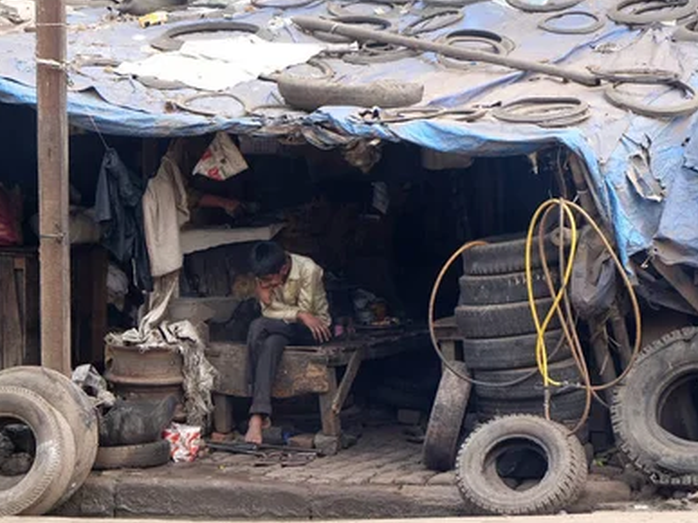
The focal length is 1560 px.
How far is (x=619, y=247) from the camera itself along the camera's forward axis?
9465mm

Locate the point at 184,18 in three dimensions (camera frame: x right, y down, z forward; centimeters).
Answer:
(-135, -199, 1289)

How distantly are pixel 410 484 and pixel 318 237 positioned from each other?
3.44 meters

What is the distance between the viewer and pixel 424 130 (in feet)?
33.0

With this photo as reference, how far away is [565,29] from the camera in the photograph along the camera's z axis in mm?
12113

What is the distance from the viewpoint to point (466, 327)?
10.2 metres

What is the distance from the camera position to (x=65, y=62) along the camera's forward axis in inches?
404

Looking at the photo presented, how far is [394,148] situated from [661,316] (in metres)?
3.62

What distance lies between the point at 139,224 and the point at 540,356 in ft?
11.0

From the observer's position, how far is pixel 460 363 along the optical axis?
1047 cm

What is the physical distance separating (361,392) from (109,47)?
3.33 m

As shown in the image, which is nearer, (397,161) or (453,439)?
(453,439)

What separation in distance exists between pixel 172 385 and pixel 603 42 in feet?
13.6

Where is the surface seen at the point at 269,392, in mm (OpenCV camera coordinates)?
(-561, 925, 11037)

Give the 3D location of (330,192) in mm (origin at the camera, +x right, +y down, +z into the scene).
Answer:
(-150, -579, 13034)

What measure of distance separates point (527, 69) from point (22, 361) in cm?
439

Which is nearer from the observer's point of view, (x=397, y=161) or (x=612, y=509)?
(x=612, y=509)

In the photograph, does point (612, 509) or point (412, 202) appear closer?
point (612, 509)

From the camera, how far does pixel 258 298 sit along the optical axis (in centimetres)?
1152

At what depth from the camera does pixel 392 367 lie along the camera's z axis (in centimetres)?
1245

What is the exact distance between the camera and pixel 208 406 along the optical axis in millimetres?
11341
